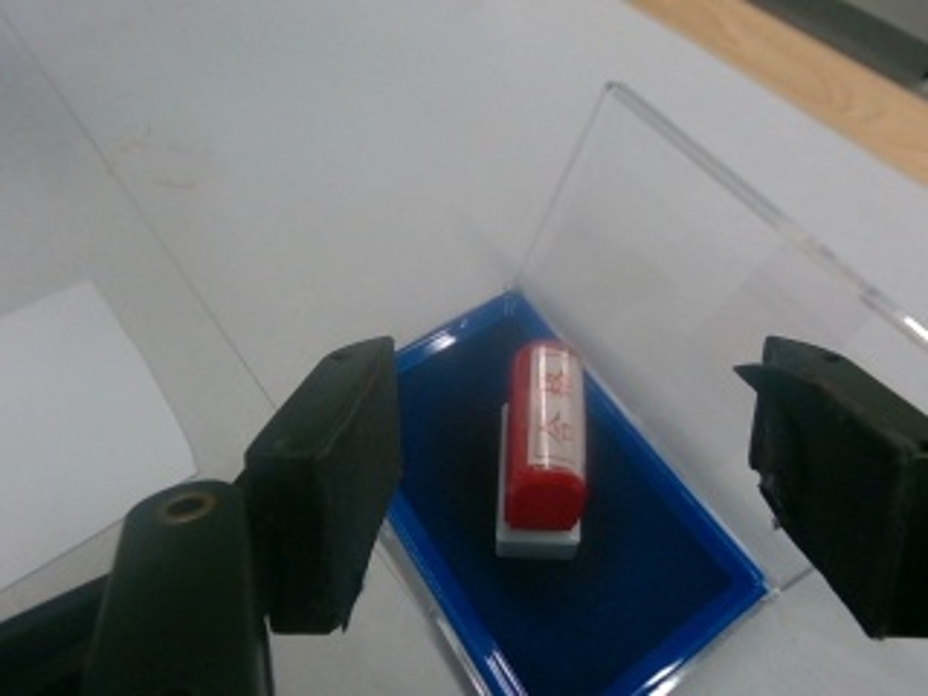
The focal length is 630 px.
So how long's the red cylindrical stamp at [546, 482]?
Options: 10 millimetres | 49 millimetres | 22 millimetres
49 millimetres

distance from camera to the red cylindrical stamp at [546, 482]?
Options: 50 millimetres | 29 millimetres | 85 millimetres | 145 millimetres
145 millimetres

Compute the depth of the white paper sheet at [44, 442] in camera coordinates.
Options: 215 millimetres | 667 millimetres | 314 millimetres | 457 millimetres
215 millimetres

What's the actual width across the red cylindrical stamp at [546, 482] in millimetres? No need to be exact.
18 millimetres

